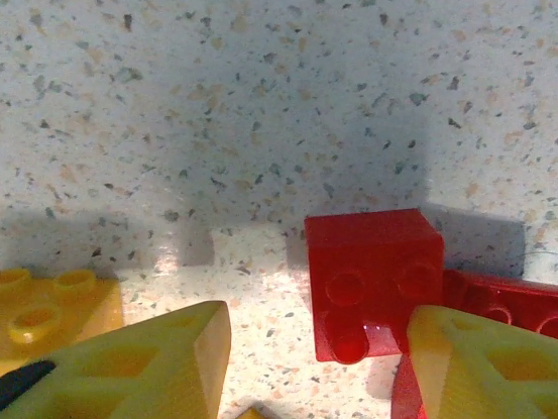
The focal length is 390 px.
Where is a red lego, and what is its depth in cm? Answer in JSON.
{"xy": [374, 263], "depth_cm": 9.0}
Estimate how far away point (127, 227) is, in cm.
10.3
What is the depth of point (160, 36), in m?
0.09
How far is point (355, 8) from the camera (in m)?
0.09
